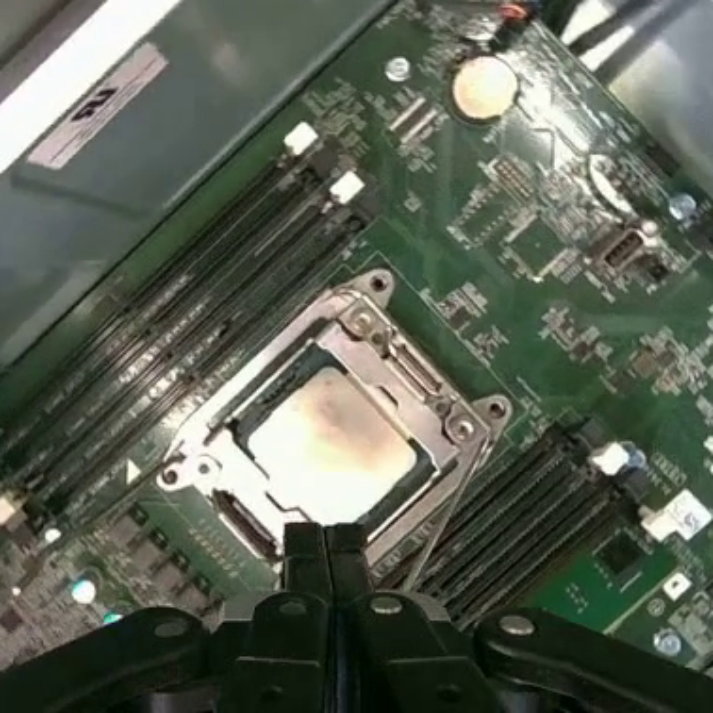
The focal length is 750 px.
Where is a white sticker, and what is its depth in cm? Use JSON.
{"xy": [93, 117], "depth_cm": 13.8}
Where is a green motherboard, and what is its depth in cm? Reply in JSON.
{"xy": [563, 278], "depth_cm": 24.1}
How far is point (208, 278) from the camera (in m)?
0.245
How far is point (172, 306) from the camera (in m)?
0.246
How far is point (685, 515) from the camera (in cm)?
23.9
